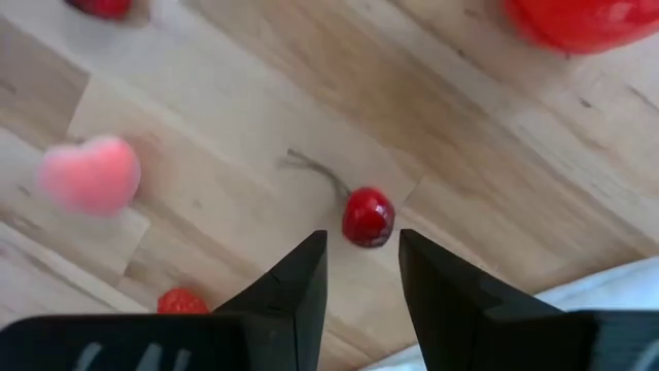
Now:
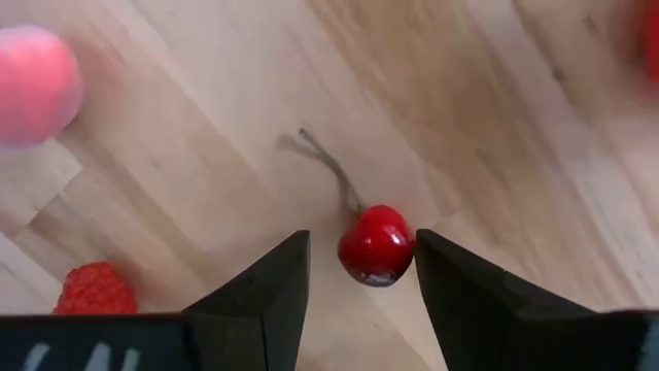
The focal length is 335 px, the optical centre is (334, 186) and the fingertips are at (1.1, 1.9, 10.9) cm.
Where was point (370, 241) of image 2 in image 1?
[360, 215]
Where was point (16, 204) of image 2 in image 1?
[112, 261]
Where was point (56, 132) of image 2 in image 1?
[127, 201]
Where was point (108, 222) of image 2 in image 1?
[176, 256]
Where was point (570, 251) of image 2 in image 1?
[527, 181]
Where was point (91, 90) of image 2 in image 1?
[145, 166]
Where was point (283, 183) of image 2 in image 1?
[289, 193]
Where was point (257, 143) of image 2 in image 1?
[263, 169]
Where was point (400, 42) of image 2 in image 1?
[341, 69]
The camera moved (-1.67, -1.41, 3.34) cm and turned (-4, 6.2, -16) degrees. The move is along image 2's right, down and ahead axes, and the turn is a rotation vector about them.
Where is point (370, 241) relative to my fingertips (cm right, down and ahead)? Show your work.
In image 1: (360, 215)
Lens distortion: small
Corrected for the turn = (360, 215) rotated by (4, -6.2, 16) degrees = (318, 193)
Disparity in x = 318 − 370 = -52 px
Pixels from centre = 318 − 334 = -16 px
Depth = (focal length × move right − pixels from centre × move ahead) / disparity = (335 × (-1.67) − (-16) × 3.34) / (-52) = (-559.45 − (-53.44)) / (-52) = -506.01 / (-52) = 9.7 cm
Right of the camera = (x − centre x) × depth / focal length = (370 − 334) × 9.7 / 335 = 1.0 cm
Down from the camera = (y − centre y) × depth / focal length = (241 − 186) × 9.7 / 335 = 1.6 cm
From the fingertips = (right, down, depth) − fingertips = (1.0, 1.6, 9.7) − (1.1, 1.9, 10.9) = (-0.1, -0.3, -1.2) cm
If I closed now, would that point be between the fingertips? yes
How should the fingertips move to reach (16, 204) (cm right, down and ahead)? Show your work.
In image 1: (112, 261)
Lens distortion: small
Corrected for the turn = (112, 261) rotated by (4, -6.2, 16) degrees = (48, 168)
Disparity in y = 168 − 204 = -36 px
Pixels from centre = 168 − 186 = -18 px
Depth = (focal length × move down − pixels from centre × move ahead) / disparity = (335 × (-1.41) − (-18) × 3.34) / (-36) = (-472.35 − (-60.12)) / (-36) = -412.23 / (-36) = 11.5 cm
Right of the camera ≈ -11.1 cm
Down from the camera ≈ 0.6 cm
From the fingertips = (right, down, depth) − fingertips = (-11.1, 0.6, 11.5) − (1.1, 1.9, 10.9) = (-12.2, -1.3, 0.6) cm
If I closed now, would that point be between the fingertips? no
